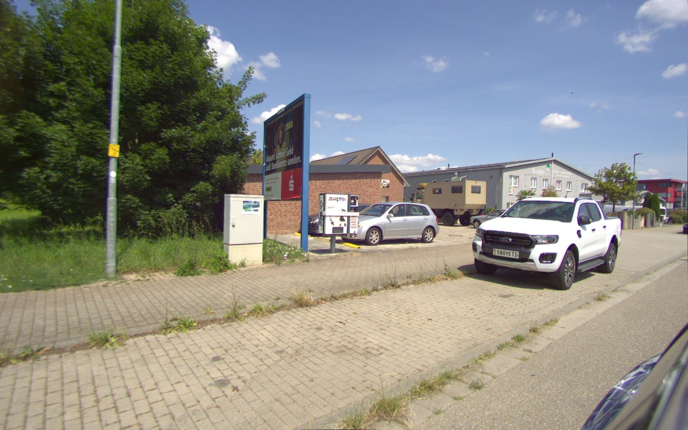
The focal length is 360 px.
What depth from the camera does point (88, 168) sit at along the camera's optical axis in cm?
987

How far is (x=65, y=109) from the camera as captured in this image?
432 inches

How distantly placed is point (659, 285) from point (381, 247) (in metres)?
6.60

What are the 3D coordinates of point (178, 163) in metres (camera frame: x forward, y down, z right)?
(11.62, -1.48, -5.26)

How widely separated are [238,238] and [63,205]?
6.70 metres

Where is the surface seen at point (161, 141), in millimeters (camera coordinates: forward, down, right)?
(11656, -2191, -5819)

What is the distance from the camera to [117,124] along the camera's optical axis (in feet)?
35.9

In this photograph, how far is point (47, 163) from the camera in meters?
9.13

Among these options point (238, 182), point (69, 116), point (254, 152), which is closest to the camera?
point (69, 116)

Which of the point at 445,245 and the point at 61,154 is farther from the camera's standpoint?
the point at 445,245

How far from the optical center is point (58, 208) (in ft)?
34.7

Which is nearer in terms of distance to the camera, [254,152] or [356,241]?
[356,241]

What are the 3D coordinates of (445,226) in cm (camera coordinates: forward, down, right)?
(2569, 110, 770)

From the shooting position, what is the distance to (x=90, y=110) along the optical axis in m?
10.1

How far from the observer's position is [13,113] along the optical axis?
929 centimetres

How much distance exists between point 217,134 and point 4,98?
17.0ft

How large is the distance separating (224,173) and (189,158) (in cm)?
117

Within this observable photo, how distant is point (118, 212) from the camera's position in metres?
10.5

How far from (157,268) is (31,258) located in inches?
80.6

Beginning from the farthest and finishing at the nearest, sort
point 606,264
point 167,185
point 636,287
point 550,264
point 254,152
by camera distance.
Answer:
point 254,152 > point 167,185 > point 606,264 > point 636,287 > point 550,264

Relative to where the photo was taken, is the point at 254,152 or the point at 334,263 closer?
the point at 334,263

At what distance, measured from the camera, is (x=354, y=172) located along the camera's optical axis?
17.4 m

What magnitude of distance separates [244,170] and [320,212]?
4.85 meters
